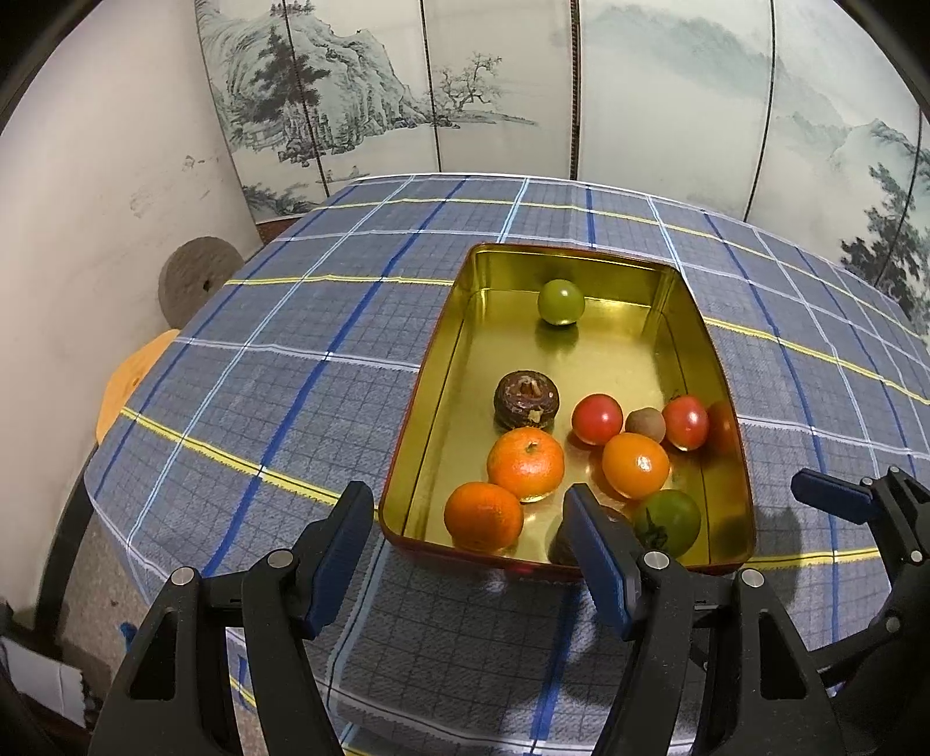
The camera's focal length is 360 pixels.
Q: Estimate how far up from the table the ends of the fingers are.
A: roughly 6.4 cm
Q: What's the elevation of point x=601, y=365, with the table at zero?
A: roughly 0.0 cm
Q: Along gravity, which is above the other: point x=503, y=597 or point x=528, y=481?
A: point x=528, y=481
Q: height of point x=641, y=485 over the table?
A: roughly 2.3 cm
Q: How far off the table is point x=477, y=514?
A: roughly 3.5 cm
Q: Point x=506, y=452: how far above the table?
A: roughly 3.1 cm
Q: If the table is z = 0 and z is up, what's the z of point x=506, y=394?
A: roughly 2.4 cm
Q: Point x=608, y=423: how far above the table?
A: roughly 2.6 cm
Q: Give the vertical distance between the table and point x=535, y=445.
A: roughly 3.3 cm
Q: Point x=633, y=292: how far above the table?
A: roughly 1.7 cm
